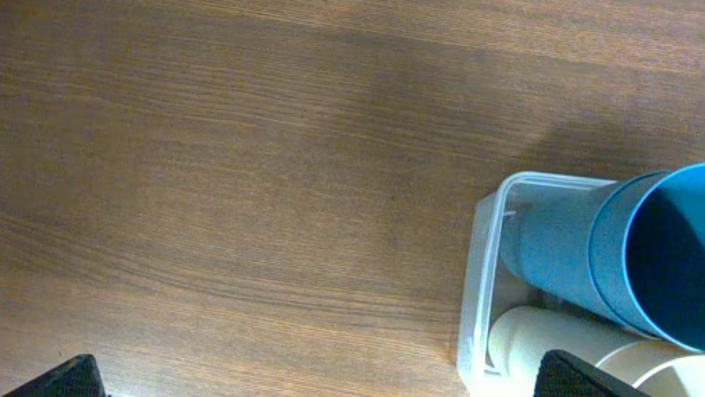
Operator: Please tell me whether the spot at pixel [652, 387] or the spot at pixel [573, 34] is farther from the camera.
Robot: The spot at pixel [573, 34] sits farther back.
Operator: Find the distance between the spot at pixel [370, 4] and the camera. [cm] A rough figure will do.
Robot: 44 cm.
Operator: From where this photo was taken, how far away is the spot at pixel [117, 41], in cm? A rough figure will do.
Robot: 43 cm.
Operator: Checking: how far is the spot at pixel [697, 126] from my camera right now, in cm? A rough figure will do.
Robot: Close to 43 cm.
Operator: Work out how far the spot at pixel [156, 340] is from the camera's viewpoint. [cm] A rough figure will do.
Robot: Roughly 41 cm from the viewpoint.
